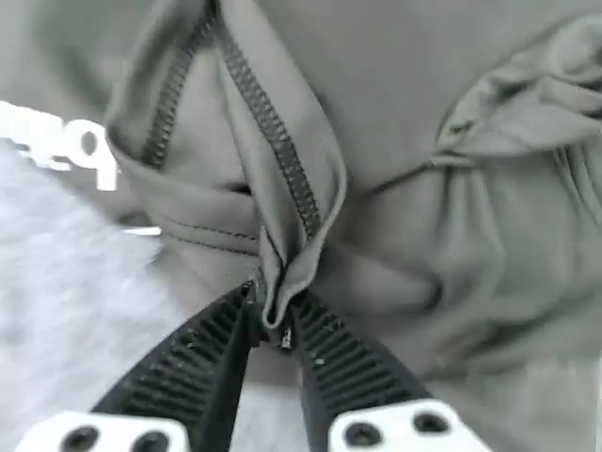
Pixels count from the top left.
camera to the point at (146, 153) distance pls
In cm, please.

15.3

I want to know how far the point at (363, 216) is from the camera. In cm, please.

16.6

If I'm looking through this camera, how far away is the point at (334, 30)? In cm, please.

15.8

